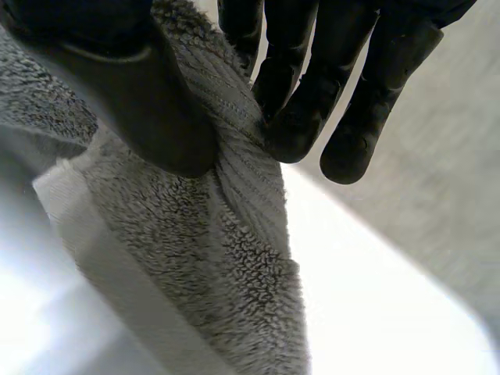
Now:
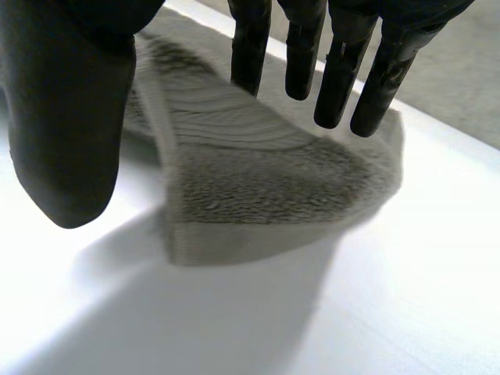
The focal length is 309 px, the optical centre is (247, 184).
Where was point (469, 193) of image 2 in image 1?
[375, 300]
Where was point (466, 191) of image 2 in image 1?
[373, 298]
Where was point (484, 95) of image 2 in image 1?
[403, 215]
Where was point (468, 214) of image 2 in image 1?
[369, 320]
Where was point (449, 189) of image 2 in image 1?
[360, 295]
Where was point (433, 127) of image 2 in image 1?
[361, 233]
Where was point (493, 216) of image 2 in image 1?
[389, 323]
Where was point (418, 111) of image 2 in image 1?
[353, 216]
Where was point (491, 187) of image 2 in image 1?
[395, 296]
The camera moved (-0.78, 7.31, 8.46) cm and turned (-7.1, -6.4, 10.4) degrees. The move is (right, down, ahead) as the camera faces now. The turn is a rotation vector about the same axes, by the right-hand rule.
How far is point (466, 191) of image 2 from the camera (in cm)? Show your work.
Match in image 1: (373, 298)
Lens distortion: small
Without the rotation = (373, 298) rotated by (7.1, 6.4, -10.4) degrees = (426, 234)
Disparity in y = 234 - 191 = 43 px
Pixels from centre = 234 - 184 = 50 px
Depth = (focal length * move down - pixels from centre * move ahead) / disparity = (309 * 7.31 - 50 * 8.46) / 43 = (2258.79 - 423) / 43 = 1835.79 / 43 = 42.7 cm
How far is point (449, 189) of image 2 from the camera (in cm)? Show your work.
Match in image 1: (360, 295)
Lens distortion: small
Without the rotation = (360, 295) rotated by (7.1, 6.4, -10.4) degrees = (412, 233)
Disparity in y = 233 - 189 = 44 px
Pixels from centre = 233 - 184 = 49 px
Depth = (focal length * move down - pixels from centre * move ahead) / disparity = (309 * 7.31 - 49 * 8.46) / 44 = (2258.79 - 414.54) / 44 = 1844.25 / 44 = 41.9 cm
